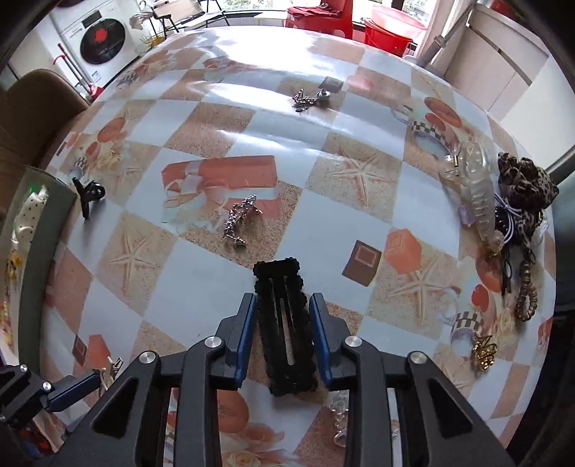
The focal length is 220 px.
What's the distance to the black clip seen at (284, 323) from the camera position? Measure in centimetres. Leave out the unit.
11.9
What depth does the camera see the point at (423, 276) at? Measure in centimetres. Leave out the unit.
13.0
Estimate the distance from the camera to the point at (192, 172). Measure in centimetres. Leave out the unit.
15.4
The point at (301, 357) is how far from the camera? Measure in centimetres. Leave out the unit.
11.4
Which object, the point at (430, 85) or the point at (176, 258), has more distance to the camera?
point at (430, 85)
